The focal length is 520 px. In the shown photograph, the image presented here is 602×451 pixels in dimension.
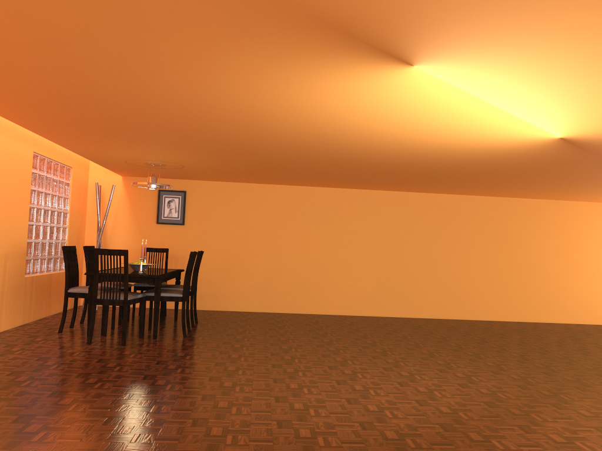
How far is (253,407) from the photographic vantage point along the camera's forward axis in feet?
9.39

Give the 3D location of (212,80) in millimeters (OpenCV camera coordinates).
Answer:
(-449, -736, 2648)

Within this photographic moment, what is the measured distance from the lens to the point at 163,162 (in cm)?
548

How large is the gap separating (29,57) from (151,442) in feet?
6.07

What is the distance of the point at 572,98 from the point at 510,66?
2.08ft

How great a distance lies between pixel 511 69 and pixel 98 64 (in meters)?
1.90

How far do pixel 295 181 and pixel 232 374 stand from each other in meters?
3.39

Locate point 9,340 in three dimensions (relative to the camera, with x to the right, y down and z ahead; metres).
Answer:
(-2.42, 0.96, 4.33)

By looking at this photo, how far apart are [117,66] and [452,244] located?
563cm

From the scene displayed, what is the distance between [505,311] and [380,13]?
20.5ft

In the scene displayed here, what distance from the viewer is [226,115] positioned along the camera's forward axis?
3351 mm

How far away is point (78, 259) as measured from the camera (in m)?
6.60

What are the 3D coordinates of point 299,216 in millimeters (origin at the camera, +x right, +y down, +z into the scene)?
(-20, -115, 7026)

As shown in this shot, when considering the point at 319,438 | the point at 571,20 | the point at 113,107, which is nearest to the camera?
the point at 571,20

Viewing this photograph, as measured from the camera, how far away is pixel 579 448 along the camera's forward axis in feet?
8.09

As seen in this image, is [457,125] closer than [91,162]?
Yes

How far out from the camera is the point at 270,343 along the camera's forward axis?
188 inches

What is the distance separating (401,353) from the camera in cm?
455

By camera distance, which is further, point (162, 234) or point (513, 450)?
point (162, 234)

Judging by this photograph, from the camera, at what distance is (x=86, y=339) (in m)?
4.55

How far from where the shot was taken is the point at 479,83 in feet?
8.18

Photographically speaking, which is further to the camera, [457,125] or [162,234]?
[162,234]

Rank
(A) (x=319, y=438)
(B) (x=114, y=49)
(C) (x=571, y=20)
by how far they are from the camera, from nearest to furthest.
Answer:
(C) (x=571, y=20), (B) (x=114, y=49), (A) (x=319, y=438)
